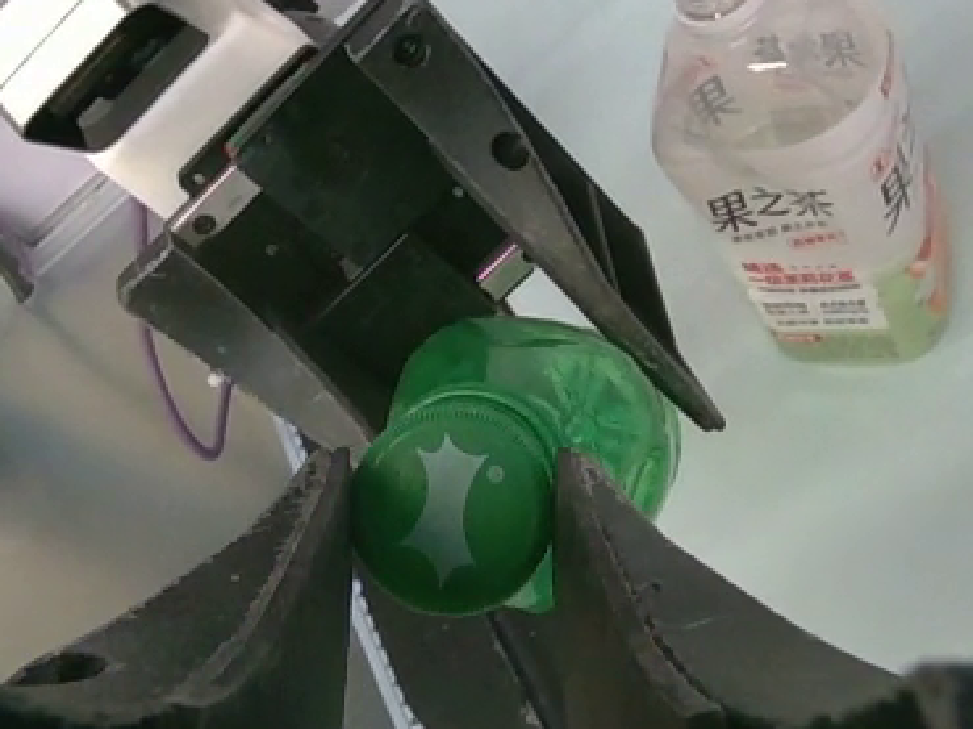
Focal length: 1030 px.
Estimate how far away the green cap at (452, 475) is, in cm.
13.7
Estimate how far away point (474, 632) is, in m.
0.507
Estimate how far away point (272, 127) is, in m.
0.249
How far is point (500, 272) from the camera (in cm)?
29.9
